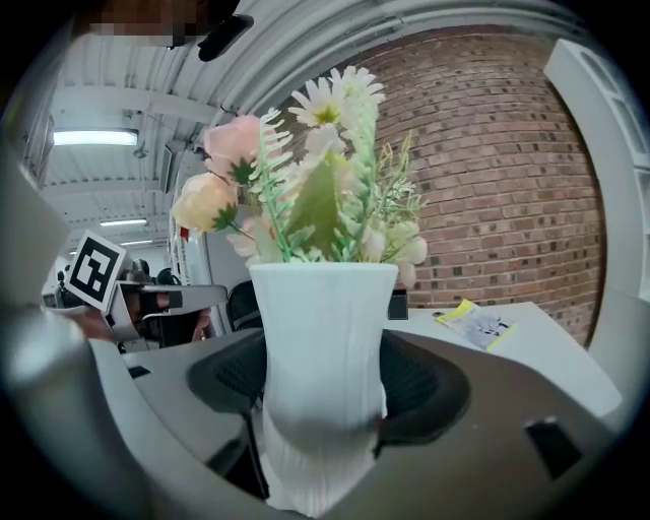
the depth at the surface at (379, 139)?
The distance between the lens and the surface at (379, 139) is 68.3 cm.
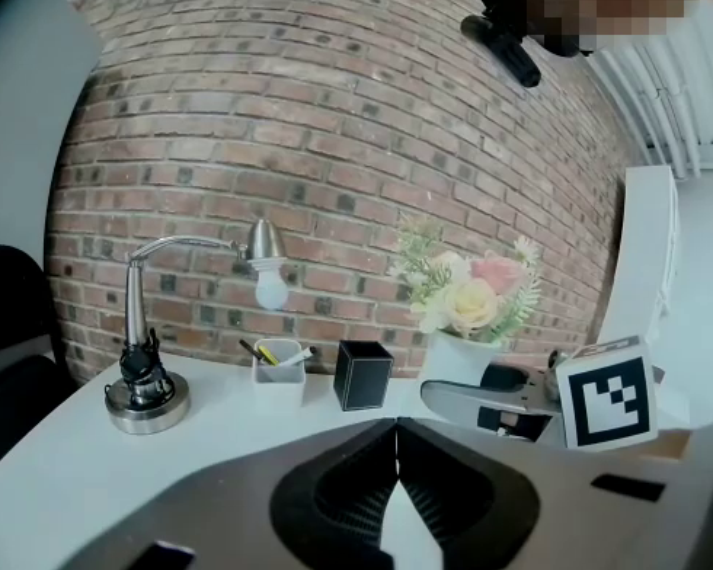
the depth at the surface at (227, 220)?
The distance between the lens and the surface at (227, 220) is 44.2 cm.
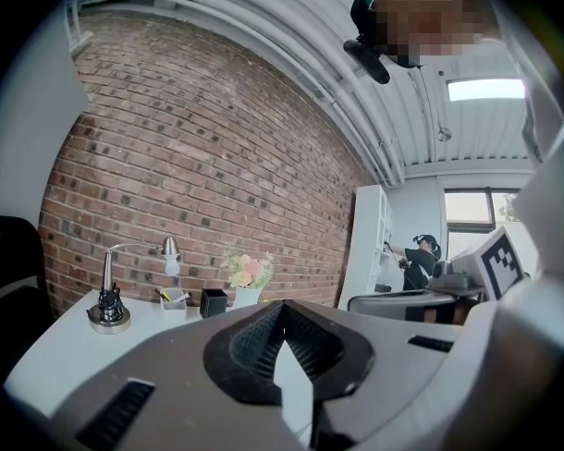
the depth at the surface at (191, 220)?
The distance between the lens and the surface at (191, 220) is 55.7 cm.
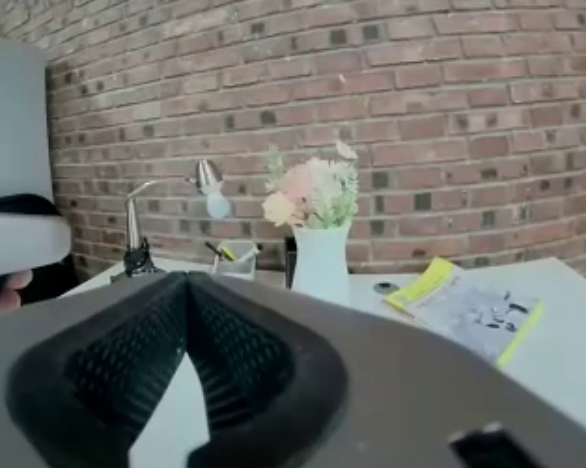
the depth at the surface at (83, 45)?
The distance between the lens and the surface at (83, 45) is 62.2 cm.
